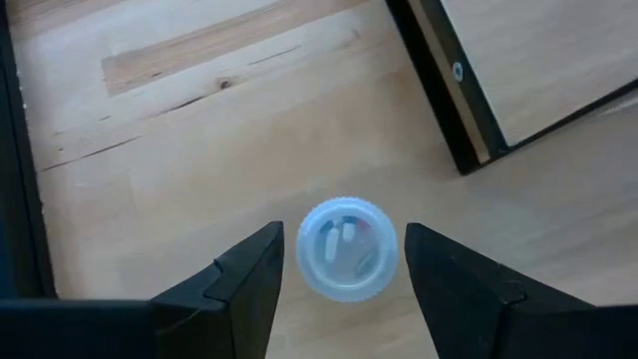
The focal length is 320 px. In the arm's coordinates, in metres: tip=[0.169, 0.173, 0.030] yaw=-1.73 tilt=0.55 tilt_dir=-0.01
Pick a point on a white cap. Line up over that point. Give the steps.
White cap: at (355, 272)
Where the gripper would land: (351, 240)
Gap right in the image ≈ 0.002 m
Gap up in the image ≈ -0.012 m
Image right, in the arm's axes = (cos(yaw), sin(yaw)) = (cos(-1.73), sin(-1.73)) = (-0.159, -0.987)
Image up, in the arm's axes = (-sin(yaw), cos(yaw)) = (0.987, -0.159)
Move = gap right * image right + gap up * image up = 0.002 * (-0.159, -0.987) + (-0.012) * (0.987, -0.159) = (-0.012, 0.000) m
Target = tip + move = (0.169, 0.173) + (-0.012, 0.000) = (0.157, 0.173) m
Distance to move = sqrt((-0.012)^2 + 0.000^2) = 0.012 m
Lined up before moving (within 0.02 m)? 0.012 < 0.02, so yes
